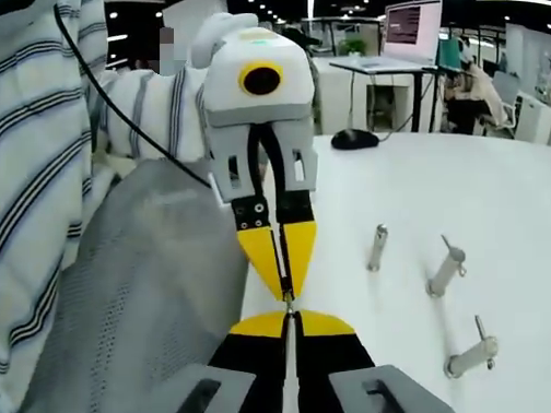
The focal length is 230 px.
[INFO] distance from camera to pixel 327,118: 1.99 m
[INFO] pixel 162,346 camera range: 0.17 m
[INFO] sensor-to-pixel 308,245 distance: 0.14 m
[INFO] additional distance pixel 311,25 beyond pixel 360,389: 3.88 m
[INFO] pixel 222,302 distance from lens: 0.24 m
